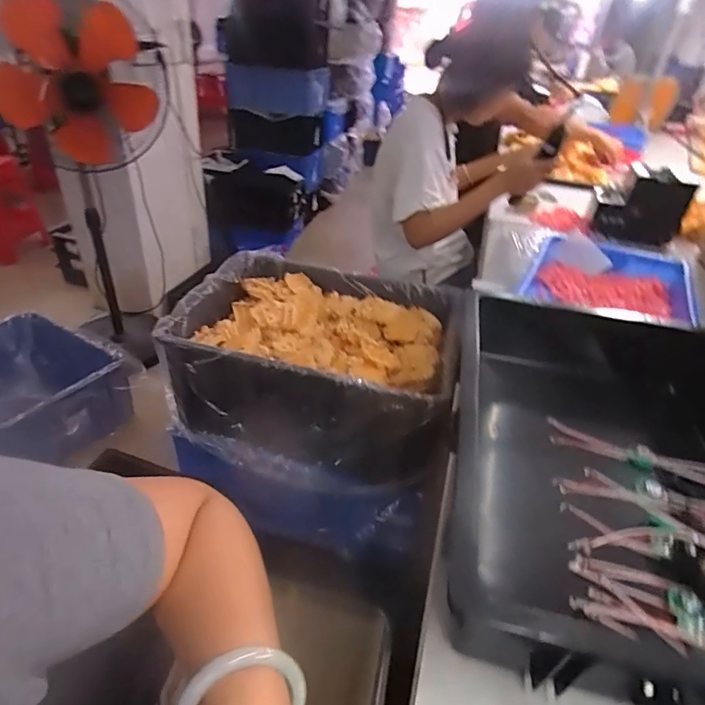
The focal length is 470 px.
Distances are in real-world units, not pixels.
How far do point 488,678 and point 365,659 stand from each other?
21.46 inches

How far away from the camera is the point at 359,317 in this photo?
1.059 m

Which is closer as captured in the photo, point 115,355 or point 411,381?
point 411,381

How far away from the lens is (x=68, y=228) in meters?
2.414

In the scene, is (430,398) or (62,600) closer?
(62,600)

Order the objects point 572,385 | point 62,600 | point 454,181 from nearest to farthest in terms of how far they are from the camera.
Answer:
1. point 62,600
2. point 572,385
3. point 454,181

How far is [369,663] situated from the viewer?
0.785 metres

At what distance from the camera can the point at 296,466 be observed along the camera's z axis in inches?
35.28

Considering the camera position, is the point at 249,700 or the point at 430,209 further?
the point at 430,209

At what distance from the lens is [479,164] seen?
1.541 meters

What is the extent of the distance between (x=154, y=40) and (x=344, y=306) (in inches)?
55.02

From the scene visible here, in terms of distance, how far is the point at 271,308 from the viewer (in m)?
0.970

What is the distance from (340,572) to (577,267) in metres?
0.767

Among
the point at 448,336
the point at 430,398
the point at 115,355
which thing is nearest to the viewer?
the point at 430,398

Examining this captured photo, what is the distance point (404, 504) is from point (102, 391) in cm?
108.1

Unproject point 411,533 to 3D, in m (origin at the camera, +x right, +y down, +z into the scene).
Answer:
(0.113, 0.356, 0.923)

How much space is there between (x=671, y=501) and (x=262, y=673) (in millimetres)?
441

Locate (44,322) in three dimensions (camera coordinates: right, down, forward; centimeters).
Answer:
(-116.7, -11.4, 170.8)

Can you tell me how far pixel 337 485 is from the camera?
88.5 cm

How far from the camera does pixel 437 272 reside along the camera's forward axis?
4.485 ft

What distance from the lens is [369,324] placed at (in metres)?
1.041

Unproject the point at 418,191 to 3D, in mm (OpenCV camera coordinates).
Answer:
(150, -372, 1122)

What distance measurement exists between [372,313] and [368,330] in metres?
0.067
